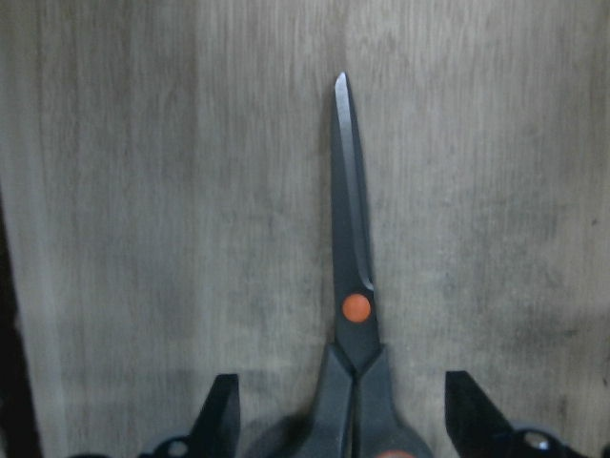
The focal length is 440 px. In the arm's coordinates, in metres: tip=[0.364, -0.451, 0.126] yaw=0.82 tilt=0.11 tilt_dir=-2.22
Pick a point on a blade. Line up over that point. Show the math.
Blade: at (356, 336)
Spot straight below the gripper: (340, 387)
Gap right in the picture: about 0.006 m
Gap up in the picture: about 0.019 m
Picture right, in the arm's axes = (cos(yaw), sin(yaw)) = (cos(0.82), sin(0.82)) = (0.682, 0.731)
Picture up, in the arm's axes = (-sin(yaw), cos(yaw)) = (-0.731, 0.682)
Move = gap right * picture right + gap up * picture up = 0.006 * (0.682, 0.731) + 0.019 * (-0.731, 0.682) = (-0.010, 0.017) m
New position = tip + move = (0.364, -0.451) + (-0.010, 0.017) = (0.354, -0.434) m
Distance to move = sqrt((-0.010)^2 + 0.017^2) = 0.01972 m
Lined up to begin with (within 0.02 m)? 0.01972 < 0.02, so yes
